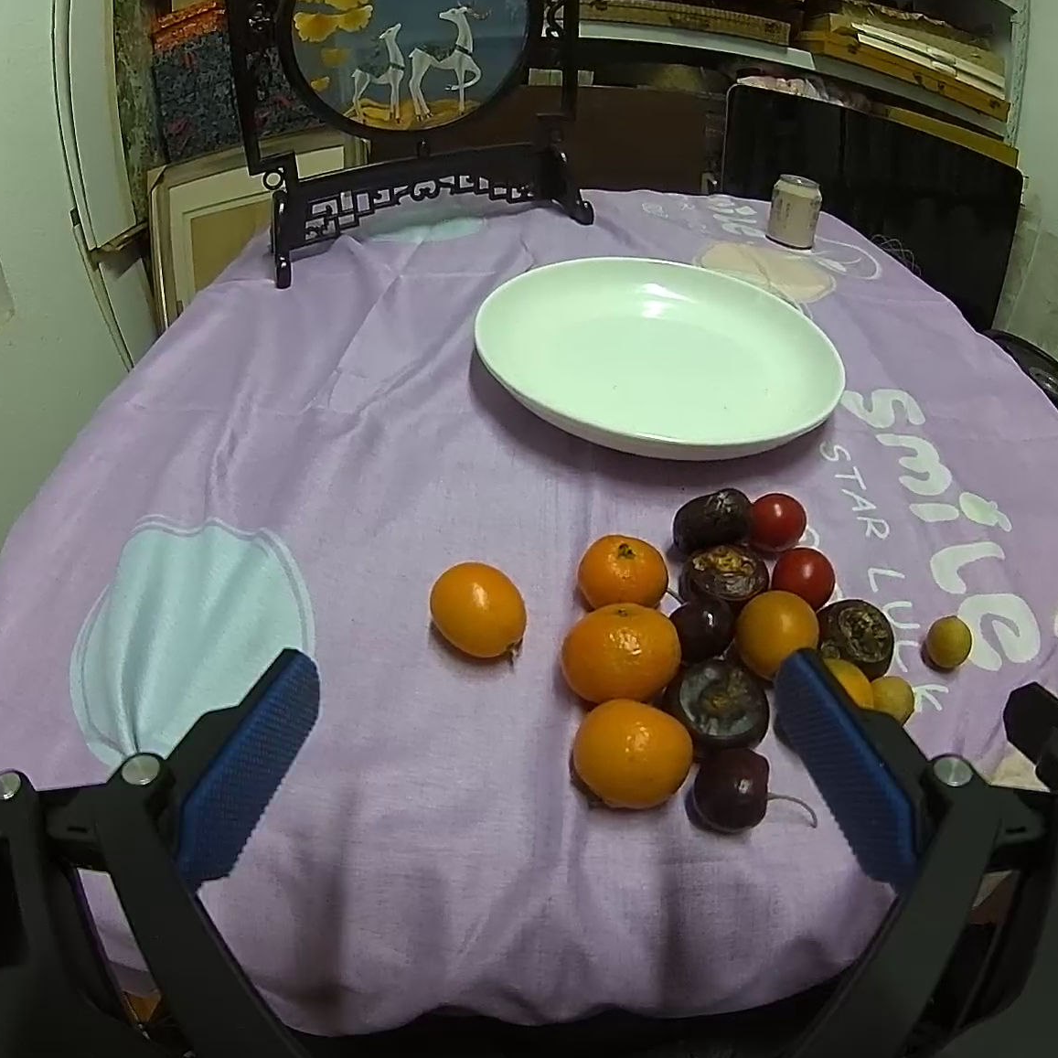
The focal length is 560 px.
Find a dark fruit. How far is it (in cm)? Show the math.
Pixel: (715, 519)
Edge pixels: (673, 531), (749, 510)
Size in the image = sqrt((749 - 673)^2 + (531 - 510)^2) = 79 px
Actual size ≈ 3.7 cm
Distance from the camera = focal length * actual size / size in the image = 560 * 3.7 / 79 = 26.2 cm
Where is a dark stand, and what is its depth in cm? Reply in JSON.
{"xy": [314, 210], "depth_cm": 55.6}
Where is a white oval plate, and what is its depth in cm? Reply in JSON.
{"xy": [638, 355], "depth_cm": 39.0}
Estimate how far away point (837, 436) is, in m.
0.339
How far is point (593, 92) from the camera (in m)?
1.067
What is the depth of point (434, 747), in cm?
19.2
